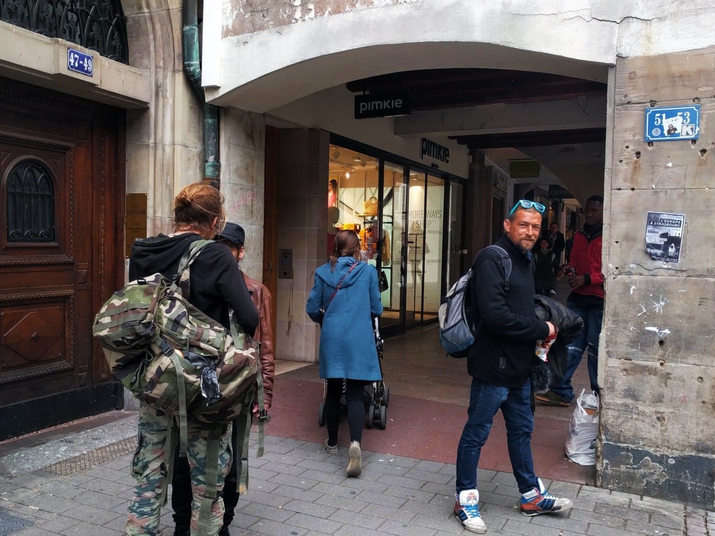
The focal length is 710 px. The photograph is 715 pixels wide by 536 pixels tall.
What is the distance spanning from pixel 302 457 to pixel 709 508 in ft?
9.02

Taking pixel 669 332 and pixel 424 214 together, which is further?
pixel 424 214

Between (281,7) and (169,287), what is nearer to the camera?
(169,287)

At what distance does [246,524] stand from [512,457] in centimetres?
162

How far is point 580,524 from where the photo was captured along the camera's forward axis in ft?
13.7

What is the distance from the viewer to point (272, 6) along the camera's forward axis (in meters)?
6.05

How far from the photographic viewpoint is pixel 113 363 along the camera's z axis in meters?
2.97

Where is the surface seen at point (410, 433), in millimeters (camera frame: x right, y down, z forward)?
(446, 1398, 5941)

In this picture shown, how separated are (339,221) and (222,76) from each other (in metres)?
4.05

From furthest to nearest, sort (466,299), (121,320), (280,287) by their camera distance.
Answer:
(280,287) → (466,299) → (121,320)

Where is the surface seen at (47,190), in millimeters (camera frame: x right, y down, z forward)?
(-2511, -627, 5650)

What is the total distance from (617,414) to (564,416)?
1.99m

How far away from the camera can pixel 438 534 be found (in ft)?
13.1

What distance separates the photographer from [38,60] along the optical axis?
514 centimetres

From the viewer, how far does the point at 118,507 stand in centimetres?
418

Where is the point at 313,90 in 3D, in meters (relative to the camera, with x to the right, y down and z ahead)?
(-0.42, -1.68, 6.75)

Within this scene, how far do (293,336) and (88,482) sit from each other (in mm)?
4452

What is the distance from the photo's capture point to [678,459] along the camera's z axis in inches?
179

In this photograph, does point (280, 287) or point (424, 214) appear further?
point (424, 214)

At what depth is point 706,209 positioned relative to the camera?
4.48m

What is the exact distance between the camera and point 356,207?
1036 cm

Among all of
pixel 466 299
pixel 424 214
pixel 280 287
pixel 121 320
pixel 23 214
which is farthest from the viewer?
pixel 424 214

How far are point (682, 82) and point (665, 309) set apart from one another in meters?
1.43
